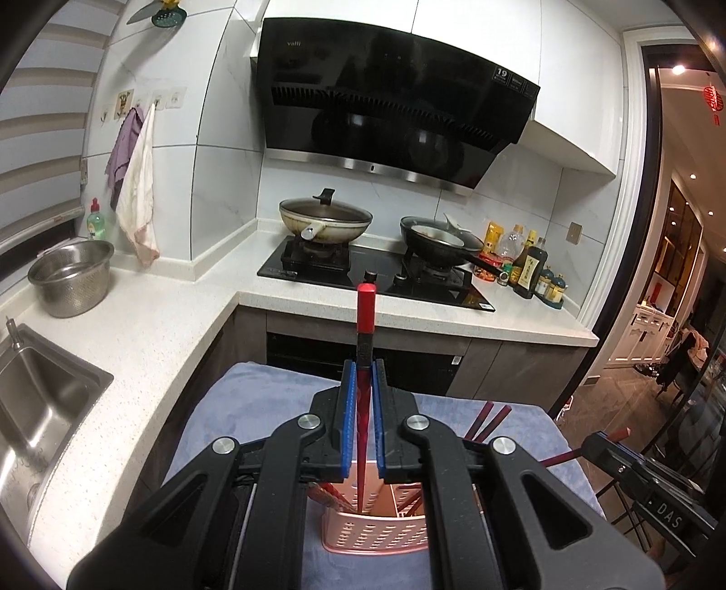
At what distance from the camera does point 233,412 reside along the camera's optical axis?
15.86 inches

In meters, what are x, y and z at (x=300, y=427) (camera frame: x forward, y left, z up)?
(0.077, 0.019, -0.041)

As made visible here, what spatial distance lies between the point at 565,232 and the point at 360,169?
1.038 meters

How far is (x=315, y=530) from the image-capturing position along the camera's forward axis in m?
0.253

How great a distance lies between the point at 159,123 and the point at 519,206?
4.901ft

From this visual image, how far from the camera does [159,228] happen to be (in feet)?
1.917

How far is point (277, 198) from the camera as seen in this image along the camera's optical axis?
1137 millimetres

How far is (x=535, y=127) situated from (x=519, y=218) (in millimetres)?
569

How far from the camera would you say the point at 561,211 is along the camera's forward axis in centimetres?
113.4

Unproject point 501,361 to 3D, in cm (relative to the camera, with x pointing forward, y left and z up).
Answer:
(84.0, -46.4, -22.4)

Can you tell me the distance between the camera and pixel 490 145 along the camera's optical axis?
2.821ft

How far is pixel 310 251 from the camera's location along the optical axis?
3.065 ft

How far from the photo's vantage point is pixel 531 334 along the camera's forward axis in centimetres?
78.9

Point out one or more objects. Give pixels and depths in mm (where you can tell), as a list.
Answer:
- steel sink (41,400)
- dark frying pan (438,243): 878 mm
- black gas hob (377,277)
- red chopstick (365,313): 114 mm
- white L-shaped counter (150,327): 450 mm
- lidded wok (325,220): 801 mm

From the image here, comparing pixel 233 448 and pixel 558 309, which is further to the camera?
pixel 558 309

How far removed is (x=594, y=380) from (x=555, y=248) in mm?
1746

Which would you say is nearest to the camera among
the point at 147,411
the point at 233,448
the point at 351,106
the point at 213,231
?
the point at 233,448

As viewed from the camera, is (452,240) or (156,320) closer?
(156,320)
